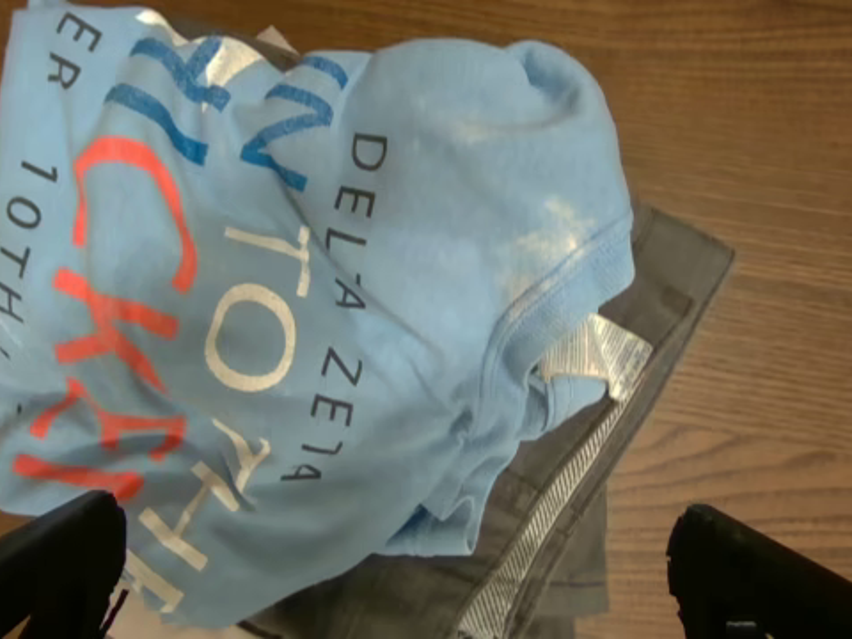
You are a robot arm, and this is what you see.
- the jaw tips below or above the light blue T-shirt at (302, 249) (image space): below
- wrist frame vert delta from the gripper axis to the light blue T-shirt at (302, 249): up 0.8 cm
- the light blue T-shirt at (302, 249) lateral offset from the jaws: left 3.3 cm
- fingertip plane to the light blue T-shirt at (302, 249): 11.6 cm
